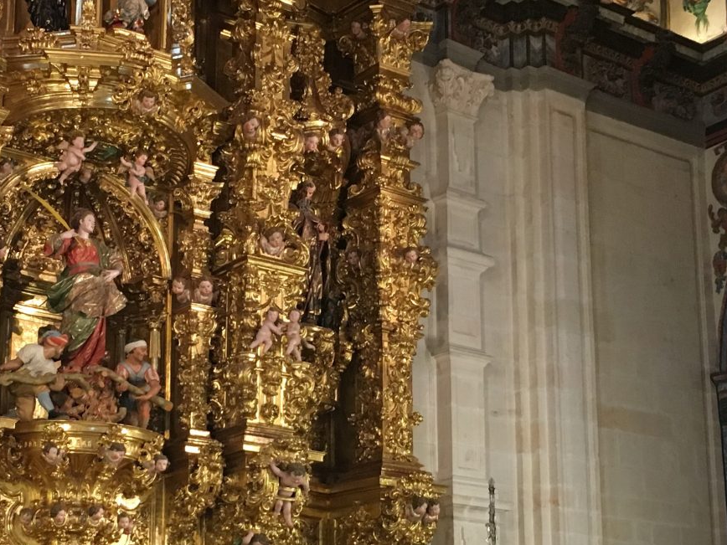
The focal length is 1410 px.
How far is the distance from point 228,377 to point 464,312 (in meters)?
3.65

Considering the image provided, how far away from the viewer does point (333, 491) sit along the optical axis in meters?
13.9

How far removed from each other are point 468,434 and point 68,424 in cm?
503

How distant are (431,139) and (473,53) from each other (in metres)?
1.26

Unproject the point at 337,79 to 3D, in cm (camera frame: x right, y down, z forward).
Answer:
(-30, -207, 1551)

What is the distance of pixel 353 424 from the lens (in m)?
14.1

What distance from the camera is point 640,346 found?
17325 millimetres

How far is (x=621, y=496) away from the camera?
16473mm

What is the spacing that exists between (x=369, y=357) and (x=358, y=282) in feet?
2.72

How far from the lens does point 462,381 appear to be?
1540 centimetres

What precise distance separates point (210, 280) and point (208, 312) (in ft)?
1.03

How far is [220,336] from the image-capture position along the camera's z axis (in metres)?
13.3

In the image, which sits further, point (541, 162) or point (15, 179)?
point (541, 162)

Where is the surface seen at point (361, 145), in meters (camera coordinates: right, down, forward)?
(-0.03, -1.31, 14.85)

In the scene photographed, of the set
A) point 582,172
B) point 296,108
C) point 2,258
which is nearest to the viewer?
point 2,258

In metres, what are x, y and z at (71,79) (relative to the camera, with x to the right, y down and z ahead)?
(-2.55, -1.68, 12.38)

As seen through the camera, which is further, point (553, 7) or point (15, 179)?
point (553, 7)

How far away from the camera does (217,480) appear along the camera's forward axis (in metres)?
12.7

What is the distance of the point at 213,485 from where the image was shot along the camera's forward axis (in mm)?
12646

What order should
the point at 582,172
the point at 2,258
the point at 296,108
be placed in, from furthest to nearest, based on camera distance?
the point at 582,172, the point at 296,108, the point at 2,258

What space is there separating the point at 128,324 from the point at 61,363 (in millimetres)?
1093

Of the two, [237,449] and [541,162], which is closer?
[237,449]

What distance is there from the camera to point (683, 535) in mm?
16949
